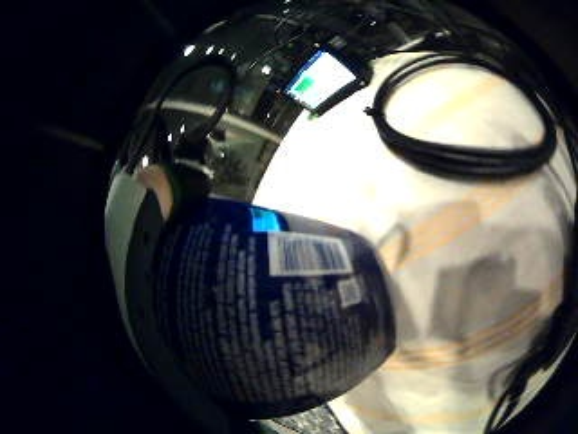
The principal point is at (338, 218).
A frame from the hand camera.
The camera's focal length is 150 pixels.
* **pixel x=391, y=281 z distance from camera (centimetres):** 10
* **camera-to-pixel x=409, y=143 distance (centimetres):** 10
* **distance camera to pixel x=430, y=158 (centimetres):** 9
* **distance from camera to pixel x=412, y=141 (centimetres):** 9
